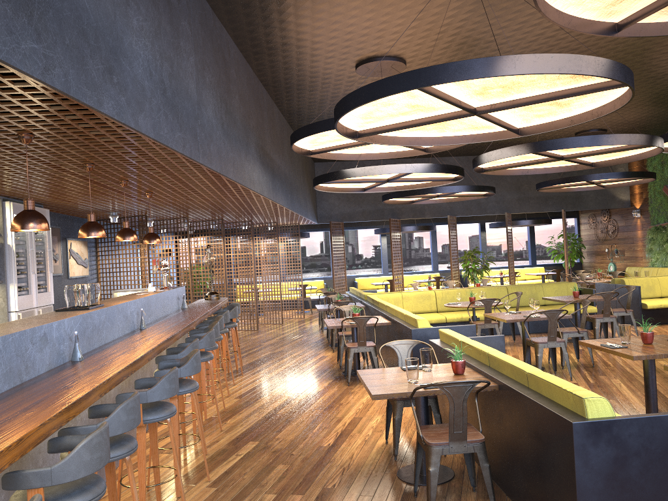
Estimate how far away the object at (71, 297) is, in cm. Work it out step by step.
Edge pixels: (71, 285), (69, 307)
Real size ≈ 19.1 cm
Size in the image = sqrt((71 - 69)^2 + (307 - 285)^2) = 22 px
Focal length ≈ 580 px
Depth = focal length * real size / size in the image = 580 * 19.1 / 22 = 503.5 cm
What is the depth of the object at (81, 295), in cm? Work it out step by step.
Edge pixels: (80, 284), (81, 306)
Real size ≈ 19.8 cm
Size in the image = sqrt((81 - 80)^2 + (306 - 284)^2) = 22 px
Depth = focal length * real size / size in the image = 580 * 19.8 / 22 = 522.0 cm
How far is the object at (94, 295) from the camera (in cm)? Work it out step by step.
Edge pixels: (93, 283), (94, 305)
Real size ≈ 19.7 cm
Size in the image = sqrt((94 - 93)^2 + (305 - 283)^2) = 22 px
Depth = focal length * real size / size in the image = 580 * 19.7 / 22 = 519.4 cm
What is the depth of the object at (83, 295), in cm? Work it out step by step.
Edge pixels: (83, 284), (83, 306)
Real size ≈ 19.1 cm
Size in the image = 306 - 284 = 22 px
Depth = focal length * real size / size in the image = 580 * 19.1 / 22 = 503.5 cm
